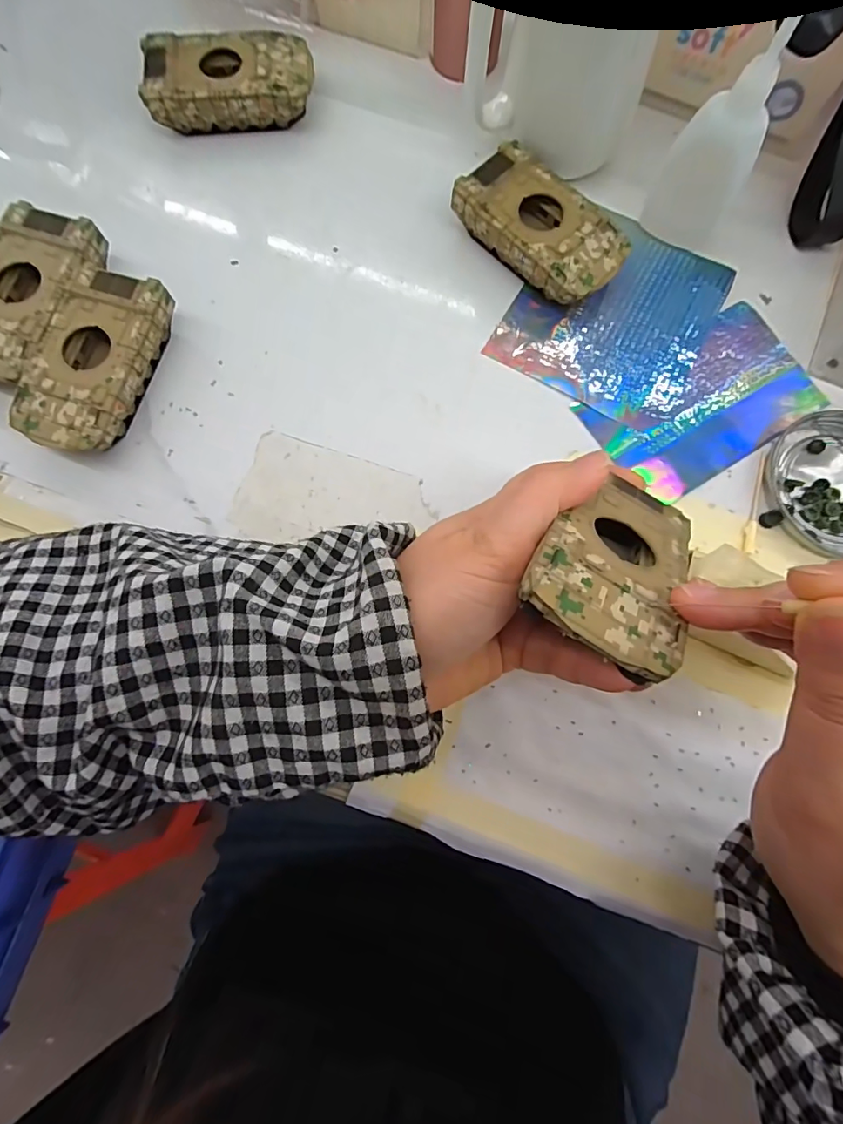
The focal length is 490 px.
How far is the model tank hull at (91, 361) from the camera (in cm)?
25.7
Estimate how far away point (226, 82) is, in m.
0.283
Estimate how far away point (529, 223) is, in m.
0.265
